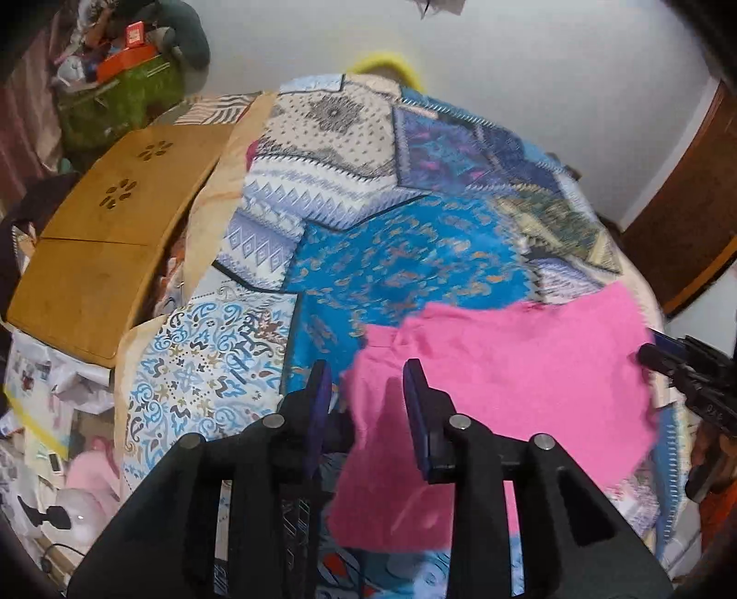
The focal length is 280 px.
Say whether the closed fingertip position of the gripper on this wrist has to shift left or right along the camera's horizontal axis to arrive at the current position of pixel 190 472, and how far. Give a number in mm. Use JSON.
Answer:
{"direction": "left", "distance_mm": 47}

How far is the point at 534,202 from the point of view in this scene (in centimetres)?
34.2

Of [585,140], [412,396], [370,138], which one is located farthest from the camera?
[585,140]

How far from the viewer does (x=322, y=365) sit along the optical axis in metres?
0.113

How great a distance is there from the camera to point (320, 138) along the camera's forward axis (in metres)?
0.403

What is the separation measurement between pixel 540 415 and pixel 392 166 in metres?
0.407

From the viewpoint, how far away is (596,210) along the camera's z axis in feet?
5.100

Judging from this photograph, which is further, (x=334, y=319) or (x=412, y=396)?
(x=334, y=319)

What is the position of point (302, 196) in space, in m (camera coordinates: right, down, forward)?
(-0.085, -0.127, 0.338)

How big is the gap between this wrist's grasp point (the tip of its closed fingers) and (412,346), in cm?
3.9

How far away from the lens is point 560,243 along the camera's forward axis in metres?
0.287

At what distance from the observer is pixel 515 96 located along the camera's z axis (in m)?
1.000

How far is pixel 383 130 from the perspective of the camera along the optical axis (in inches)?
16.73

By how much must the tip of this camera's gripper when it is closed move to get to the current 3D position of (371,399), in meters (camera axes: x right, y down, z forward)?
(0.001, 0.014, -0.001)

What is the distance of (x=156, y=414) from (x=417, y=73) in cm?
141.6

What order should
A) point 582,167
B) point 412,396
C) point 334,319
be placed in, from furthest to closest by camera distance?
point 582,167 → point 334,319 → point 412,396

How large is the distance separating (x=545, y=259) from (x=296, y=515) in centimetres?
31.1

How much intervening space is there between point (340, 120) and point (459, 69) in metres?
1.003

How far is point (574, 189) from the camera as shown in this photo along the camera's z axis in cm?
51.8

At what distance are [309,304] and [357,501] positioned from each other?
0.158 m

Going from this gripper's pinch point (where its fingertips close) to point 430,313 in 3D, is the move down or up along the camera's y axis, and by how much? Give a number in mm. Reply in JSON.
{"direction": "up", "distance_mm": 24}

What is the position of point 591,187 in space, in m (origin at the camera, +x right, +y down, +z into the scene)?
(1.527, -0.753, 1.387)

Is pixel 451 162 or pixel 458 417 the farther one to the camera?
pixel 451 162

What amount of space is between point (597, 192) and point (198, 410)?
7.516 feet

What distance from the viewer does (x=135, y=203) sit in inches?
11.79

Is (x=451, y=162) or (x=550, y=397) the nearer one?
(x=550, y=397)

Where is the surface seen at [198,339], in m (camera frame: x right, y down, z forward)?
(-0.129, 0.032, 0.184)
